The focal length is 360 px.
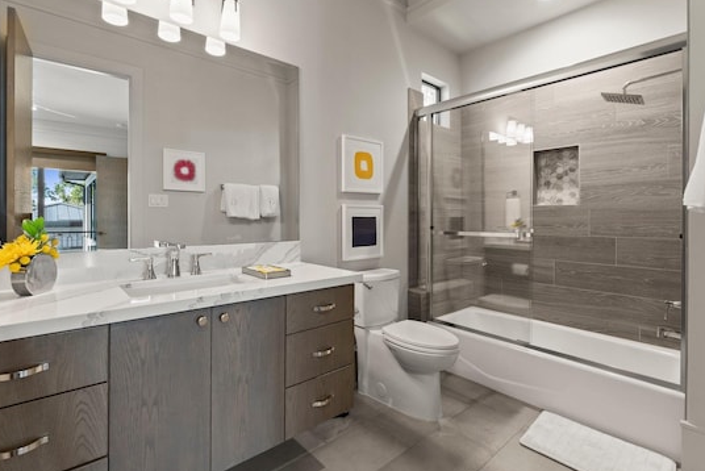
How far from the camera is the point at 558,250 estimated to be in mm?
2828

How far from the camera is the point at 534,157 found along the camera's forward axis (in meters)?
2.87

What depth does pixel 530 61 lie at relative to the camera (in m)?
3.06

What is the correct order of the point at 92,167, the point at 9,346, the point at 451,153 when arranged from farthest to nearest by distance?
the point at 451,153, the point at 92,167, the point at 9,346

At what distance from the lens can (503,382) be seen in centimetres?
234

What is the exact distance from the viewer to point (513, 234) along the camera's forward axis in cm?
284

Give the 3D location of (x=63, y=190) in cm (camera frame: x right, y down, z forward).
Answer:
(-119, -19, 141)

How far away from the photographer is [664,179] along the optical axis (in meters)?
2.38

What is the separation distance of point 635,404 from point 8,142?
3.00 metres

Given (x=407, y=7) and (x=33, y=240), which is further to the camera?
(x=407, y=7)

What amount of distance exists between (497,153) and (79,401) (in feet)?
9.55

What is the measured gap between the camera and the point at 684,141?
1.72 m

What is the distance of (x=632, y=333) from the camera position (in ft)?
8.28

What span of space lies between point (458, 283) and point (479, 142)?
1169mm

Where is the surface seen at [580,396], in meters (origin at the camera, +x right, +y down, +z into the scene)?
(1.23, 0.87, 2.02)

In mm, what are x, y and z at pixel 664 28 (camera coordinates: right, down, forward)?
(2075, -1386, 2423)

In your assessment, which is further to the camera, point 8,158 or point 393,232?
point 393,232

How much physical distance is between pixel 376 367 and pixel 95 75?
6.86 feet

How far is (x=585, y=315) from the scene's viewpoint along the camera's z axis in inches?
107

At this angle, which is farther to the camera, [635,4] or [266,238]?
[635,4]

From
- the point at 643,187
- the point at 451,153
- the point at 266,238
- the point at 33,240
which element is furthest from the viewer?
the point at 451,153

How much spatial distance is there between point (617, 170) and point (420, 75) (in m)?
1.64

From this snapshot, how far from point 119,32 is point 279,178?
1.01 m
